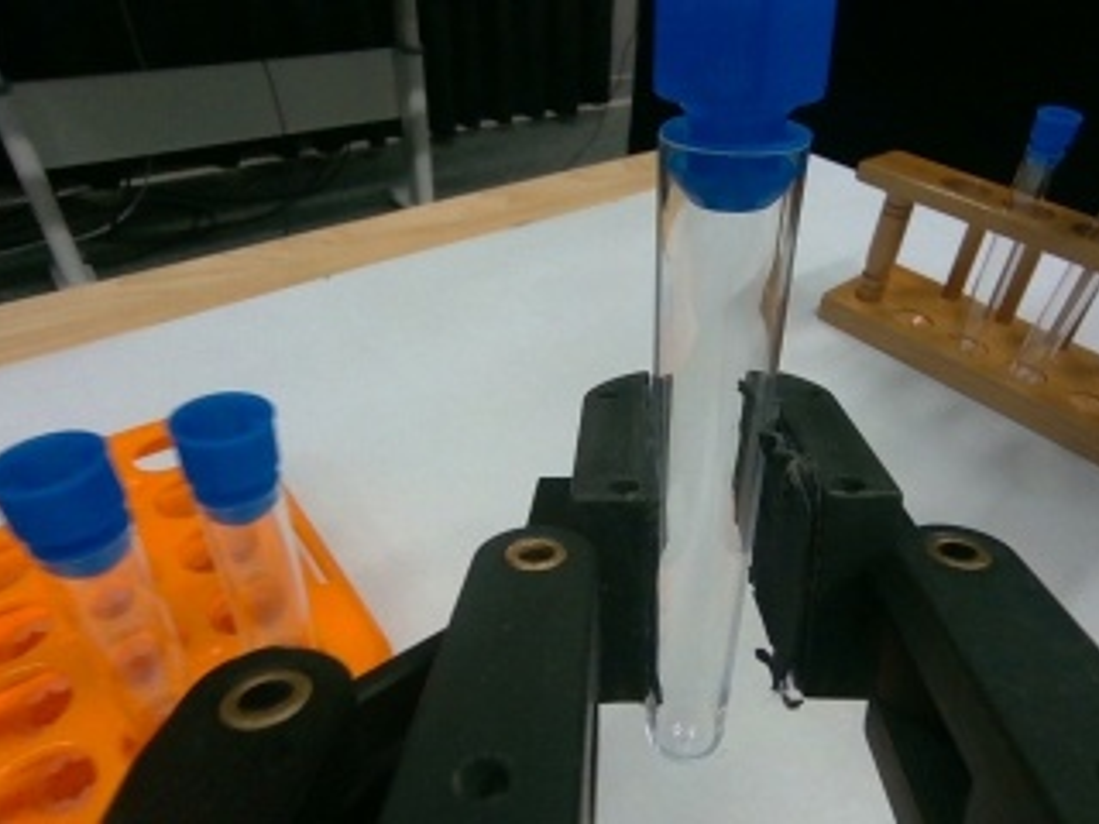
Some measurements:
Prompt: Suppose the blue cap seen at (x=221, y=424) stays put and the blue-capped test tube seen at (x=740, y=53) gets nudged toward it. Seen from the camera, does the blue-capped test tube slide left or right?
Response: left

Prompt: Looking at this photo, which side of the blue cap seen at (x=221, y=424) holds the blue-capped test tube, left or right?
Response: right

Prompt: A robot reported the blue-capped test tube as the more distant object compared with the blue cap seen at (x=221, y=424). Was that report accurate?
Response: no

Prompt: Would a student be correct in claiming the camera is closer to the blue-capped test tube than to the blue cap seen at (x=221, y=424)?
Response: yes

